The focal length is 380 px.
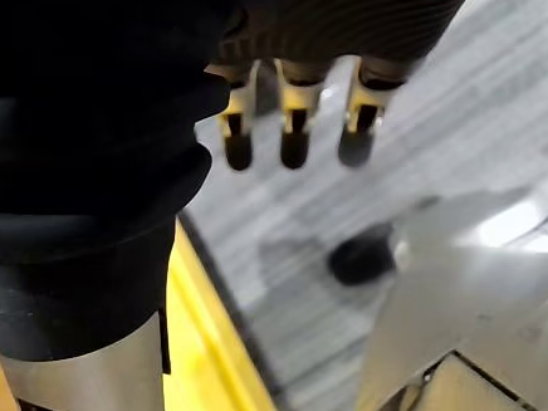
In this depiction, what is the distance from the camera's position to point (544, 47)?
54.9cm

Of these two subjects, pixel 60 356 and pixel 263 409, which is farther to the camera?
pixel 263 409

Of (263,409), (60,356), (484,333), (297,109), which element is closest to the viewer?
(60,356)

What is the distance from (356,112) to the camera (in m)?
0.179

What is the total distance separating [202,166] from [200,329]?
1.262ft

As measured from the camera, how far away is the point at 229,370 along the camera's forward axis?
1.355ft

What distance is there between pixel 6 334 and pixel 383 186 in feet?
1.822

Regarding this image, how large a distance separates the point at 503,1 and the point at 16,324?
0.691 meters

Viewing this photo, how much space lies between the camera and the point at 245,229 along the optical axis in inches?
24.08

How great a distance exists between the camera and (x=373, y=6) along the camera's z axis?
0.084 m

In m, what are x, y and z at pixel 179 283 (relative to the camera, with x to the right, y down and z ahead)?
(-0.112, 0.092, 0.443)

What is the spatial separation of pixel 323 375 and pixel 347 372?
0.115ft

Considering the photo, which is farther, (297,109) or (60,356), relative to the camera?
(297,109)

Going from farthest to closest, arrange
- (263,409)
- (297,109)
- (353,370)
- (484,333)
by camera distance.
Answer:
(353,370), (263,409), (297,109), (484,333)

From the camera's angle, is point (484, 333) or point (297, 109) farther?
point (297, 109)

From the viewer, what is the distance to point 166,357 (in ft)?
0.302

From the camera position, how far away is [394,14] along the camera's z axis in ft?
0.284

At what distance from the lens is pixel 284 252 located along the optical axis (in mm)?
598

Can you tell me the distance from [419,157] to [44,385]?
22.44 inches

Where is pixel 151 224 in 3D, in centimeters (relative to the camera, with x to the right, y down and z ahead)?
(-2.1, 0.3, 6.2)

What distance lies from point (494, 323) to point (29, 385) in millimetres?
144

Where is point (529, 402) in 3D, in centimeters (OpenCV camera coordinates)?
(6.7, 5.2, 10.5)

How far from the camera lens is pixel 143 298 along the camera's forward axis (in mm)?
73
